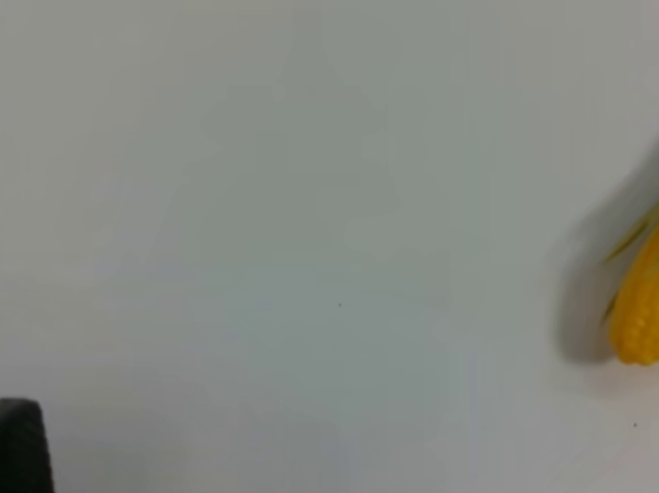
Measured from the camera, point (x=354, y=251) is 406 mm away.
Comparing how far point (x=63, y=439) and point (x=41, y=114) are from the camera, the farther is point (x=41, y=114).
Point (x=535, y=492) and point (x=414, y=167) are 167 mm apart.
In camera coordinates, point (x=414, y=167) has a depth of 429 mm.
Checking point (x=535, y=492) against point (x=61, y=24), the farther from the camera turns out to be point (x=61, y=24).
